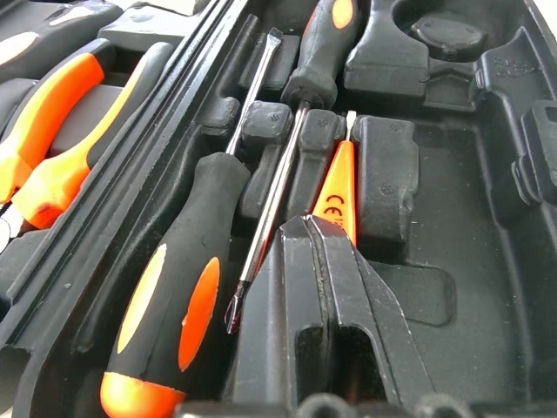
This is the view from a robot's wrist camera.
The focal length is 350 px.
[INFO] viewer distance to the spot at pixel [435, 354]: 9.7 centimeters
[INFO] the slim orange tester screwdriver near [338, 194] distance from lens: 11.1 centimeters
[INFO] the spot at pixel [493, 272] camera range: 10.9 centimeters
[INFO] the spot at pixel [497, 374] observed depth: 9.3 centimeters
[INFO] camera range to the spot at pixel [52, 205]: 10.9 centimeters
[INFO] farthest of the spot at pixel [339, 373] and the spot at pixel [358, 240]: the spot at pixel [358, 240]
[INFO] depth at the spot at pixel [85, 115]: 14.0 centimeters
